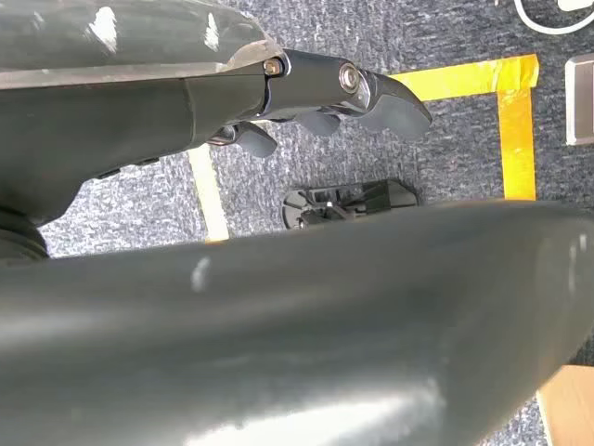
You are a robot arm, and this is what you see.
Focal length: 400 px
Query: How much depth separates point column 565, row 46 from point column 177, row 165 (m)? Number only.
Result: 0.225
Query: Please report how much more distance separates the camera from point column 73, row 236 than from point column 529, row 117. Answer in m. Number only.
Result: 0.315
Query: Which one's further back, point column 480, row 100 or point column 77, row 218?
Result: point column 77, row 218
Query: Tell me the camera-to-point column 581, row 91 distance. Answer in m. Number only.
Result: 0.509
